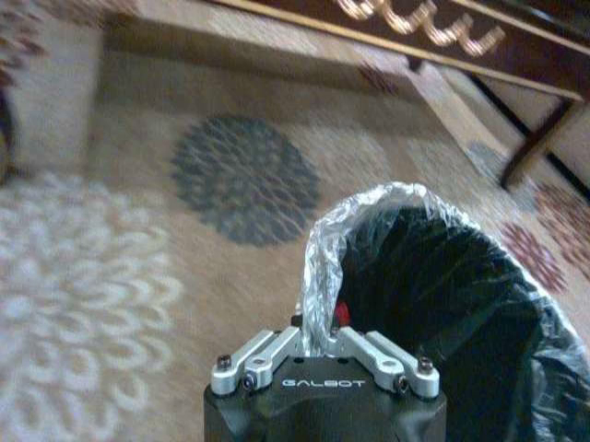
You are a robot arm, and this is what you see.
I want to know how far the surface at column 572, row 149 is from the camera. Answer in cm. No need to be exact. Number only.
133
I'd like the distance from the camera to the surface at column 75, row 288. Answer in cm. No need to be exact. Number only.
47
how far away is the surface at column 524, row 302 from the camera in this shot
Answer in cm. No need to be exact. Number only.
22
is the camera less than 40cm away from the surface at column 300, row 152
no
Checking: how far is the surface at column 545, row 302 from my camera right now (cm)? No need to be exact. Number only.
22
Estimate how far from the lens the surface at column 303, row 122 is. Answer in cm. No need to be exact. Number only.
95
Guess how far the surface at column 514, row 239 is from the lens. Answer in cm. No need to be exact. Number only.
96
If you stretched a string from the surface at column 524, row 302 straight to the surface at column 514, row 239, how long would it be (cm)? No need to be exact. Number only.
91
